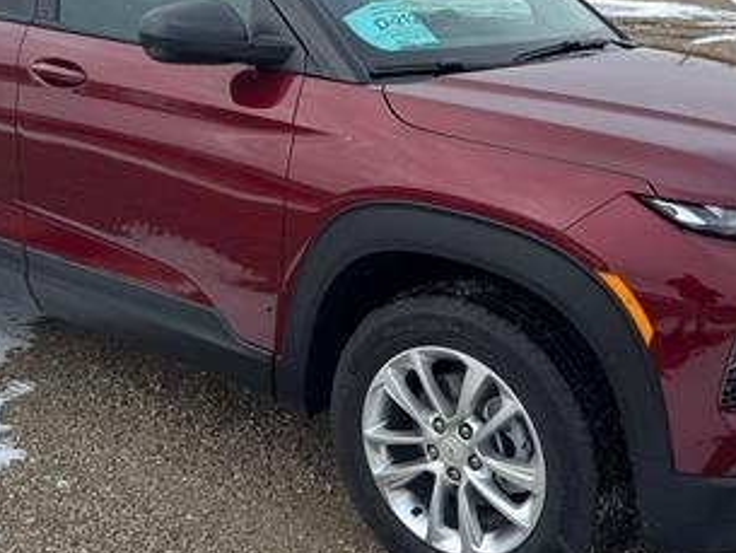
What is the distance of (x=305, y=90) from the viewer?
3020mm

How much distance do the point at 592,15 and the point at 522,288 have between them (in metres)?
1.64

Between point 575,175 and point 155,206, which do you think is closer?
point 575,175

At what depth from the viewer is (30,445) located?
149 inches

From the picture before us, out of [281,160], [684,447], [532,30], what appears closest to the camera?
[684,447]

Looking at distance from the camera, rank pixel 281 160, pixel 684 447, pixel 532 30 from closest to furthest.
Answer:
pixel 684 447 → pixel 281 160 → pixel 532 30

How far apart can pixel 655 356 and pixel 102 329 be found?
6.16 ft

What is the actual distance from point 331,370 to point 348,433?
229 mm

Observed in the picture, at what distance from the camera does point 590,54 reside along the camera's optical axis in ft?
11.5

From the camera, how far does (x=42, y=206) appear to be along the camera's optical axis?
12.2 feet

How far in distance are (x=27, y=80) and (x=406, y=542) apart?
183 centimetres

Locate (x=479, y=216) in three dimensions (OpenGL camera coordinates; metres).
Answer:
(0.25, 0.14, -2.68)

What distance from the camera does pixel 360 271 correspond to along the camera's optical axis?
2.99 m

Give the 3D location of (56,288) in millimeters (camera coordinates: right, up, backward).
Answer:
(-991, -36, -3760)

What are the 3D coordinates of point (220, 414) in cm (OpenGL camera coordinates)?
(-50, -46, -403)

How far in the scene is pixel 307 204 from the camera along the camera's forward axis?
2986 mm

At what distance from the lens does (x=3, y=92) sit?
372 cm

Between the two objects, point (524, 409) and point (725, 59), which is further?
point (725, 59)

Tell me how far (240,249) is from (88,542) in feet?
2.94

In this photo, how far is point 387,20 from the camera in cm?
322

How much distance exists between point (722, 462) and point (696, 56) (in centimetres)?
168

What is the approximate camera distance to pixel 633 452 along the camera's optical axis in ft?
8.54

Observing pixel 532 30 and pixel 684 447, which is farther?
pixel 532 30
